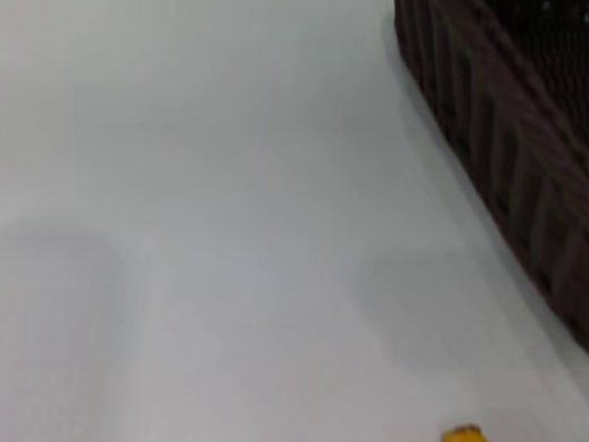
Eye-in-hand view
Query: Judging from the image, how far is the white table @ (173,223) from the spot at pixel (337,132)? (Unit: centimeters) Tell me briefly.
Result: The 3D distance between the white table @ (173,223) and the spot at pixel (337,132) comes to 11 centimetres.
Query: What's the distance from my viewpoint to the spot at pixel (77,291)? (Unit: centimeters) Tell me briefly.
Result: Along the camera's viewing axis, the spot at pixel (77,291) is 32 centimetres out.
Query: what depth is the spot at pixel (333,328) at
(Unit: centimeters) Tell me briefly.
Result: In this image, the depth of the spot at pixel (333,328) is roughly 32 centimetres.
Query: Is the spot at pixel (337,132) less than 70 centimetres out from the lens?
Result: Yep.
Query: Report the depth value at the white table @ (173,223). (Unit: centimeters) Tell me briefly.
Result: From the lens, the white table @ (173,223) is about 34 centimetres away.
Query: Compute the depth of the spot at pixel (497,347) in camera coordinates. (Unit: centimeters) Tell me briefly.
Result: From the lens, the spot at pixel (497,347) is about 32 centimetres away.
